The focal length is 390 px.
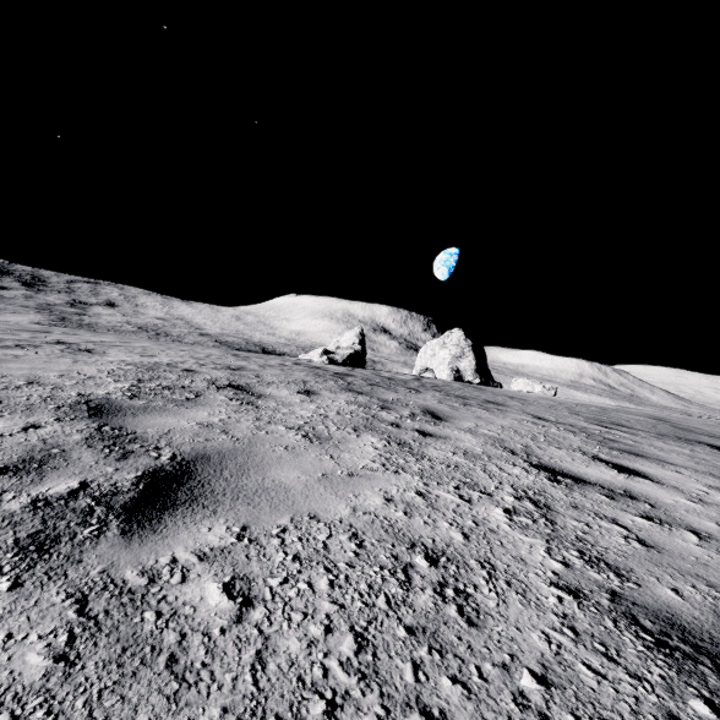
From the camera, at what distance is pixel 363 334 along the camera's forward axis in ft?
138

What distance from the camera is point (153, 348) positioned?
10753 millimetres

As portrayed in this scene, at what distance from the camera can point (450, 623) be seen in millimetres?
1333

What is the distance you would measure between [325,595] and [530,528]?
137 centimetres

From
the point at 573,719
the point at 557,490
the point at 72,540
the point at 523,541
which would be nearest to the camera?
the point at 573,719

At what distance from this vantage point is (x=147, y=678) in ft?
3.23

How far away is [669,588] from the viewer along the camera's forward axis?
175 cm

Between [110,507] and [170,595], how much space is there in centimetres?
72

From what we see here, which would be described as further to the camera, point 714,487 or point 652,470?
point 652,470

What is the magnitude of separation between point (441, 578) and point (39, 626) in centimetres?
134

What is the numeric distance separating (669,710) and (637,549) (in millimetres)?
1208

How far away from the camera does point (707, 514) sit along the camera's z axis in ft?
9.32

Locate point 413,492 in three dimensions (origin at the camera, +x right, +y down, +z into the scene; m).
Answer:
(0.35, 0.87, 2.50)

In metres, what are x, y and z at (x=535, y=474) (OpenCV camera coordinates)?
(1.50, 0.99, 3.28)

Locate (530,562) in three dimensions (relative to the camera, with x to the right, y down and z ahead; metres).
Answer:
(0.81, 0.97, 1.82)

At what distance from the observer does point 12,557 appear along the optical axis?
136 cm

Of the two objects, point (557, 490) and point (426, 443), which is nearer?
point (557, 490)

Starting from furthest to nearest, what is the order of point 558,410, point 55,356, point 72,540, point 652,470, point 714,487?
point 558,410
point 55,356
point 652,470
point 714,487
point 72,540

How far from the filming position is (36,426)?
268 cm

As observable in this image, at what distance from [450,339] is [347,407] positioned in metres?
33.7

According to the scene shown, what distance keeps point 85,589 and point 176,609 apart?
1.01 ft

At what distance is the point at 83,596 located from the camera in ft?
4.03

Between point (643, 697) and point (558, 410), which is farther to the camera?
point (558, 410)
